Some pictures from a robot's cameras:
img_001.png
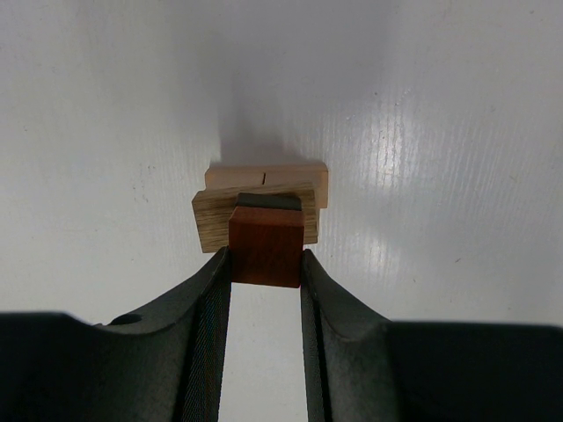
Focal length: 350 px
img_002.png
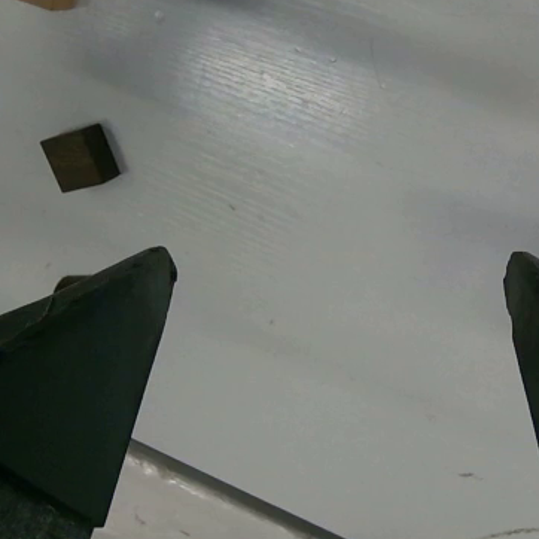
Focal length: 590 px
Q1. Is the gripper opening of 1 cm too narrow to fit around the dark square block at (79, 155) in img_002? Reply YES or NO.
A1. YES

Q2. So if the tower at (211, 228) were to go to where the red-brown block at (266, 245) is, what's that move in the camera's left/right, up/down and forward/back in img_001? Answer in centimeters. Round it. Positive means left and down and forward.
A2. [-3, 1, -3]

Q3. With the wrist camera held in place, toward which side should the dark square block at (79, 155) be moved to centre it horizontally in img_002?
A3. right

